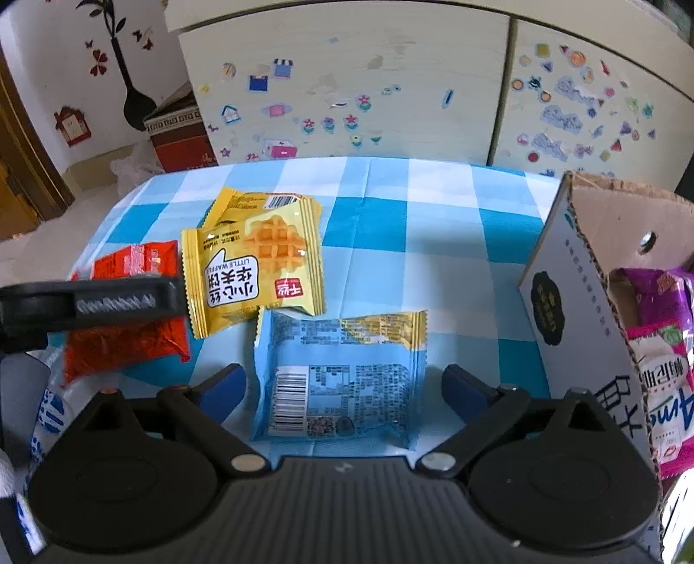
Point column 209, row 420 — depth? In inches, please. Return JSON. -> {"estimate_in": 3}
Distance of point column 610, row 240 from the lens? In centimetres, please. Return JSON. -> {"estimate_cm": 14}
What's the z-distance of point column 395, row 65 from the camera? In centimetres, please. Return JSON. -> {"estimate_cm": 20}
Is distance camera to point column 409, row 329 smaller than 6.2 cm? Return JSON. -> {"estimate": false}
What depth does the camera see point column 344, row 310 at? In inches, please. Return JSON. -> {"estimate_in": 7}
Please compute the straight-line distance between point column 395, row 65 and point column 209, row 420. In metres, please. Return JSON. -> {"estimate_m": 0.26}
